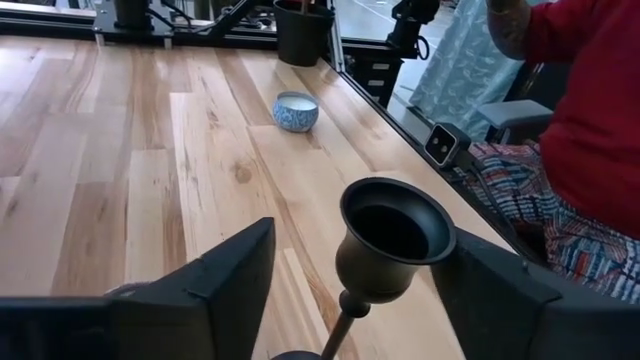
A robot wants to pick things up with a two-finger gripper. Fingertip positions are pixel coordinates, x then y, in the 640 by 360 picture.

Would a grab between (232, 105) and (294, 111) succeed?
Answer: No

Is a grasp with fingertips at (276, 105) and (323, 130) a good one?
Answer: Yes

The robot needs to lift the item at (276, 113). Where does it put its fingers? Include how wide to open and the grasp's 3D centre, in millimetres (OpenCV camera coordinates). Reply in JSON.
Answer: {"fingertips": [[265, 115], [323, 124]], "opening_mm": 83, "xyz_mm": [-39, -91, 463]}

